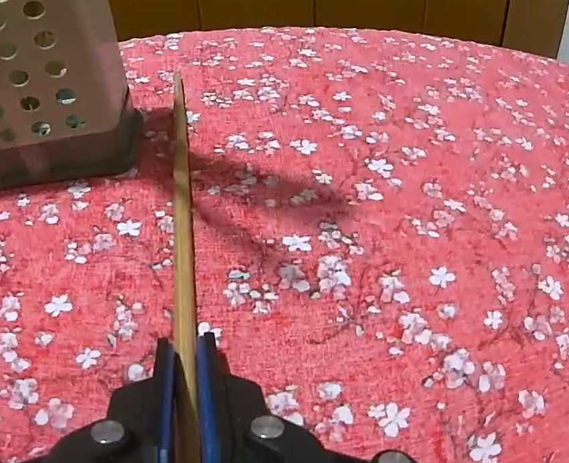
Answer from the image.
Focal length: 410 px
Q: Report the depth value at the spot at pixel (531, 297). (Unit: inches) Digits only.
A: 5.8
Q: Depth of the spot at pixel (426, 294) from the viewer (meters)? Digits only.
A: 0.146
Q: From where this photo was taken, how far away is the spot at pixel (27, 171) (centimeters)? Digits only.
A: 17.5
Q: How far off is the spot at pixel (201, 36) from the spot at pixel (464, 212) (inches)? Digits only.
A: 9.4
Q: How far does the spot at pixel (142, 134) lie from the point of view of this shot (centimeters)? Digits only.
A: 20.7
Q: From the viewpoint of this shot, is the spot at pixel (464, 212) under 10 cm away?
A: no
